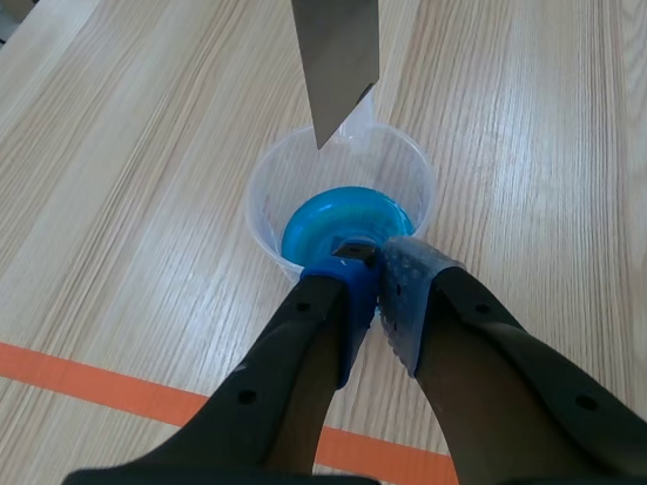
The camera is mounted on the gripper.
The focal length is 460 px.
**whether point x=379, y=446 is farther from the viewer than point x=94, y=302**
Nope

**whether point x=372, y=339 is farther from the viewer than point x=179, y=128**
Nope

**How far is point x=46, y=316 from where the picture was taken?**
Around 30.9 cm.

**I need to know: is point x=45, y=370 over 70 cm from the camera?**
Nope

